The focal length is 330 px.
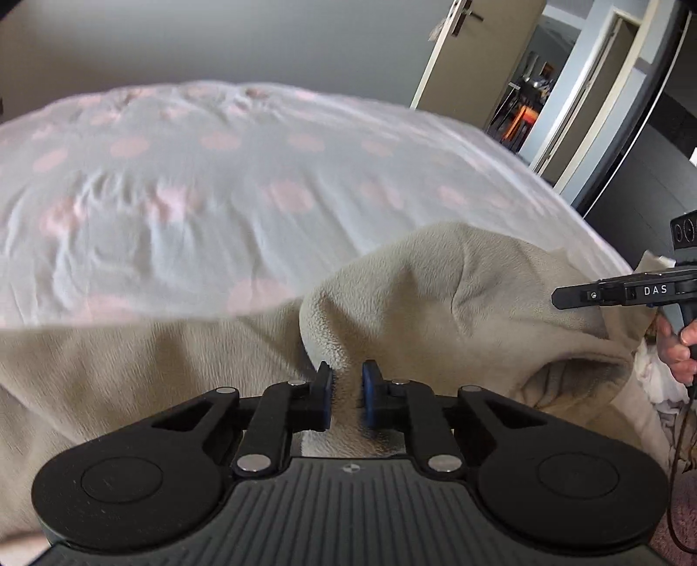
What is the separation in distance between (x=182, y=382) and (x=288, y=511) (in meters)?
0.149

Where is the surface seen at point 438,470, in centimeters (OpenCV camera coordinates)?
(1.8, 3.7, 5.8)

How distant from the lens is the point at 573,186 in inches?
59.52

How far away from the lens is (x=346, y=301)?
0.560 feet

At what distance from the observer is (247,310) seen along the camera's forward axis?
0.281 metres

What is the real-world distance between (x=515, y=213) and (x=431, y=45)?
1.392 metres

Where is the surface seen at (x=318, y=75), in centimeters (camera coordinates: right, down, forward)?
(-15.9, -107.9, 136.9)

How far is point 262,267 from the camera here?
319 millimetres

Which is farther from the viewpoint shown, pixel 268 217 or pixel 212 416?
pixel 268 217

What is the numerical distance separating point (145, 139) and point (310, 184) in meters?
0.303

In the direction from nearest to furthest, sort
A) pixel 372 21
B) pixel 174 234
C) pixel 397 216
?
pixel 174 234
pixel 397 216
pixel 372 21

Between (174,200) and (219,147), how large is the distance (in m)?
0.164

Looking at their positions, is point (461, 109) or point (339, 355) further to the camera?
point (461, 109)

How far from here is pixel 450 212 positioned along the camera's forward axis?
1.686ft

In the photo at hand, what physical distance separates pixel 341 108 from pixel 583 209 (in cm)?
162.9

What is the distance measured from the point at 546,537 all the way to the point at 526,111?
3700 mm

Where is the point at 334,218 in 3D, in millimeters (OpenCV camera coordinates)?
(-20, -92, 409)

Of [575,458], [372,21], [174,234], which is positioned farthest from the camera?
[372,21]

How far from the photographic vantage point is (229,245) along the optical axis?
32.5 centimetres

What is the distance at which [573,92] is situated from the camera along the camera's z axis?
1.996 metres

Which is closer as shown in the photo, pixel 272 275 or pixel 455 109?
pixel 272 275

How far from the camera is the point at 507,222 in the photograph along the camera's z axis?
1.849 feet

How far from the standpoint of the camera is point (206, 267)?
0.298 meters
